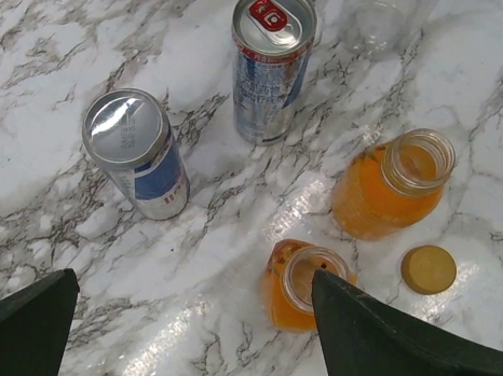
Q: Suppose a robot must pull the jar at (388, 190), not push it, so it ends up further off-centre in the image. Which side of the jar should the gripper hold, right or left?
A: right
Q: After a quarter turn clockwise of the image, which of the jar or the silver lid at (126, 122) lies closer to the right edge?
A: the silver lid
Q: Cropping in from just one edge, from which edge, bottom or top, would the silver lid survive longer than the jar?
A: bottom
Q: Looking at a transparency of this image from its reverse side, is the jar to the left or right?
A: left
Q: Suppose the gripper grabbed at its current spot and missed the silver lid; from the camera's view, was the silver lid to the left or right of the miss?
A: left
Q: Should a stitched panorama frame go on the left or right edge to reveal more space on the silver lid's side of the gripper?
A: left
